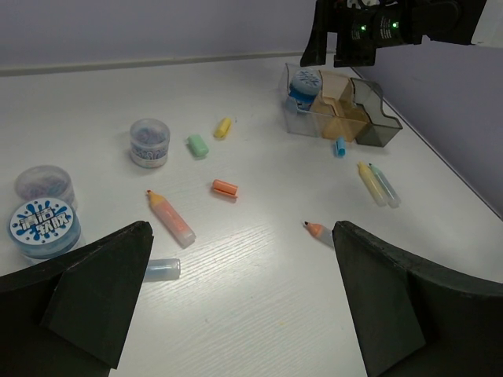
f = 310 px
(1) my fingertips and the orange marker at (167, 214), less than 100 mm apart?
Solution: No
